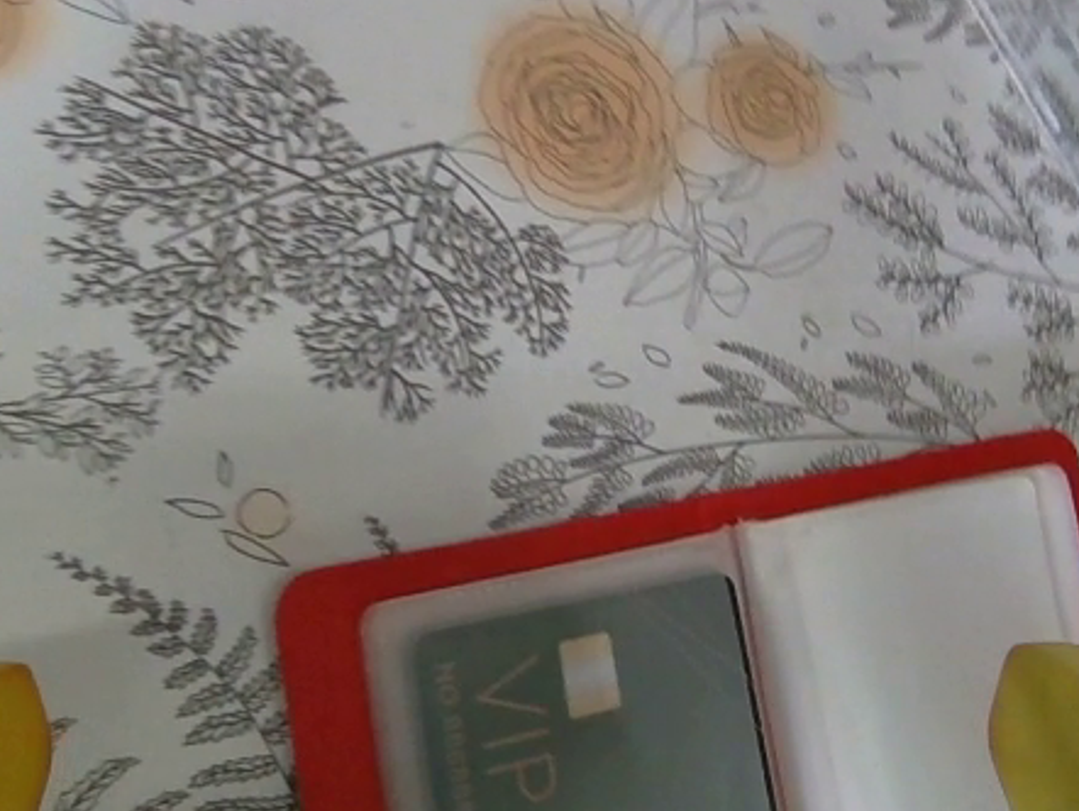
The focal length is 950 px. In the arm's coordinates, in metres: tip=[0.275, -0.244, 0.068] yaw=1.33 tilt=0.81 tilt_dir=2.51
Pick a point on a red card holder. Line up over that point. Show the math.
Red card holder: at (335, 748)
Spot straight below the gripper: (403, 683)
Gap right in the picture ≈ -0.008 m
Gap up in the picture ≈ -0.008 m
Picture right, in the arm's axes = (cos(yaw), sin(yaw)) = (cos(1.33), sin(1.33)) = (0.238, 0.971)
Picture up, in the arm's axes = (-sin(yaw), cos(yaw)) = (-0.971, 0.238)
Move = gap right × picture right + gap up × picture up = -0.008 × (0.238, 0.971) + (-0.008) × (-0.971, 0.238) = (0.006, -0.010) m
Target = tip + move = (0.275, -0.244) + (0.006, -0.010) = (0.281, -0.254) m
Distance to move = √(0.006² + (-0.010)²) = 0.012 m
Lined up before moving (within 0.02 m)? 0.012 < 0.02, so yes
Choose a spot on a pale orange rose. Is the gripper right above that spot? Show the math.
Pale orange rose: at (579, 108)
Spot straight below the gripper: (403, 683)
Gap right in the picture ≈ 0.033 m
Gap up in the picture ≈ 0.099 m
Picture right, in the arm's axes = (cos(yaw), sin(yaw)) = (cos(1.33), sin(1.33)) = (0.238, 0.971)
Picture up, in the arm's axes = (-sin(yaw), cos(yaw)) = (-0.971, 0.238)
Move = gap right × picture right + gap up × picture up = 0.033 × (0.238, 0.971) + 0.099 × (-0.971, 0.238) = (-0.088, 0.056) m
Target = tip + move = (0.275, -0.244) + (-0.088, 0.056) = (0.187, -0.188) m
Distance to move = √((-0.088)² + 0.056²) = 0.104 m
Lined up (within 0.02 m)? 0.104 ≥ 0.02, so no
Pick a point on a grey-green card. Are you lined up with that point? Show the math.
Grey-green card: at (601, 809)
Spot straight below the gripper: (403, 683)
Gap right in the picture ≈ 0.030 m
Gap up in the picture ≈ -0.018 m
Picture right, in the arm's axes = (cos(yaw), sin(yaw)) = (cos(1.33), sin(1.33)) = (0.238, 0.971)
Picture up, in the arm's axes = (-sin(yaw), cos(yaw)) = (-0.971, 0.238)
Move = gap right × picture right + gap up × picture up = 0.030 × (0.238, 0.971) + (-0.018) × (-0.971, 0.238) = (0.025, 0.025) m
Target = tip + move = (0.275, -0.244) + (0.025, 0.025) = (0.300, -0.219) m
Distance to move = √(0.025² + 0.025²) = 0.035 m
Lined up (within 0.02 m)? 0.035 ≥ 0.02, so no
